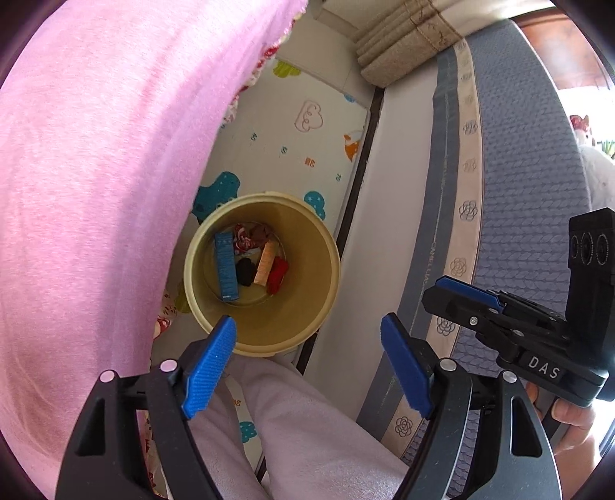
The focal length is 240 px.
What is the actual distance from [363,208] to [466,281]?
433 millimetres

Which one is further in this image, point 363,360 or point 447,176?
point 363,360

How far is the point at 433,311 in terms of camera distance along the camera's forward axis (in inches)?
5.29

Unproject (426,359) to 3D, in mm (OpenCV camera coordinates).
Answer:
(43, 38, 74)

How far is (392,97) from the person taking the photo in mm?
693

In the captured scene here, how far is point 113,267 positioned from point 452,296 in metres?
0.241

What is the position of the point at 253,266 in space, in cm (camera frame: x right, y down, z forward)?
(-14.9, 2.4, 62.5)

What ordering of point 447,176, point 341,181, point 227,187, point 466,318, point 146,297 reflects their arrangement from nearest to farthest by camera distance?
point 466,318
point 146,297
point 447,176
point 227,187
point 341,181

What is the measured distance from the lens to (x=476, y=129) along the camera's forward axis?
1.089 feet

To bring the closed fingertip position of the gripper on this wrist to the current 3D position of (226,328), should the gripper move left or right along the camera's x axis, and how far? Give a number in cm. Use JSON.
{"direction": "left", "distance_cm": 3.8}

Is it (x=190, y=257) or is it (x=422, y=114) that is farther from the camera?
(x=422, y=114)

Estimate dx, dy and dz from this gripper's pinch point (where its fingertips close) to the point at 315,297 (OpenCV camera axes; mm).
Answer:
(15, 50, 363)

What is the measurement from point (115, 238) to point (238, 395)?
670 mm

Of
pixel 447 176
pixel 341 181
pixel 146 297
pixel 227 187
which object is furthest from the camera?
pixel 341 181

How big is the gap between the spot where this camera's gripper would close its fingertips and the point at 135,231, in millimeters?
166

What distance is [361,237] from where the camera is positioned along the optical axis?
0.661m

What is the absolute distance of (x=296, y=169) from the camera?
2.260ft

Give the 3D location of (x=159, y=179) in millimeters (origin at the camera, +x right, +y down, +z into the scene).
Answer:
(-140, -73, 182)

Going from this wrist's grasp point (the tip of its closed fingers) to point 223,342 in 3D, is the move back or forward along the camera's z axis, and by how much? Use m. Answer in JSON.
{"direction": "back", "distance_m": 0.034}

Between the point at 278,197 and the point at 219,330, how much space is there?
331 mm

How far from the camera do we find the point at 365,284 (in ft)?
1.945

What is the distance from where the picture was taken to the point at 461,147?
1.192ft

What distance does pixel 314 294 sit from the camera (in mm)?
503

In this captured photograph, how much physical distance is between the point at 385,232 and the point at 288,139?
40.7 centimetres

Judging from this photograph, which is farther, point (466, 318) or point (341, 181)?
point (341, 181)

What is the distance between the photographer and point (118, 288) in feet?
0.506

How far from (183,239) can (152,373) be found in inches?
23.01
